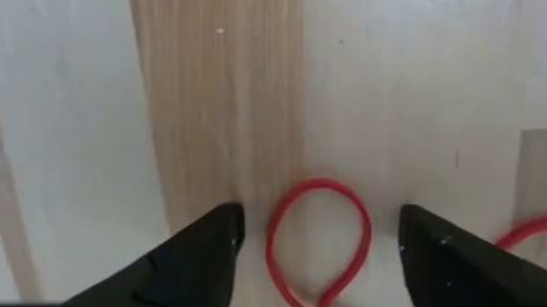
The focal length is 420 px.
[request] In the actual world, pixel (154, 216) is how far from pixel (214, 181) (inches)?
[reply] 0.6
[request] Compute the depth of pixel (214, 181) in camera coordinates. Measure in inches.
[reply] 3.6
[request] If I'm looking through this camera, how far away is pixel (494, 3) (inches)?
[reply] 3.2
